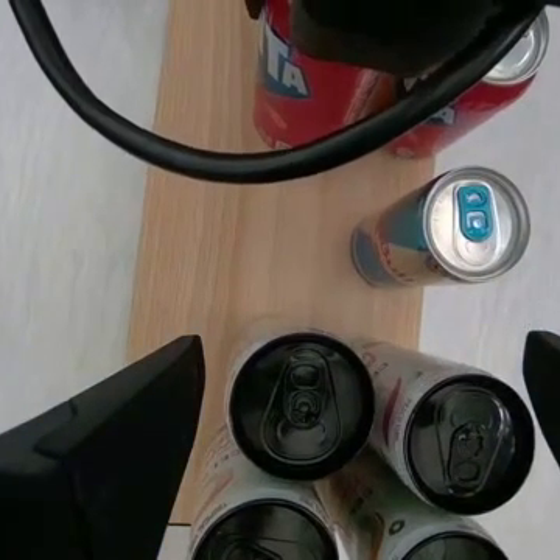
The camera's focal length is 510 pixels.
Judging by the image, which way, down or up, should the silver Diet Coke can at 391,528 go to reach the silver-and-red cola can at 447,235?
up
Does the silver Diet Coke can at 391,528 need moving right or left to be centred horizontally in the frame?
left
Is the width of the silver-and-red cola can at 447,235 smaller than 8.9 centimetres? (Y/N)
Y
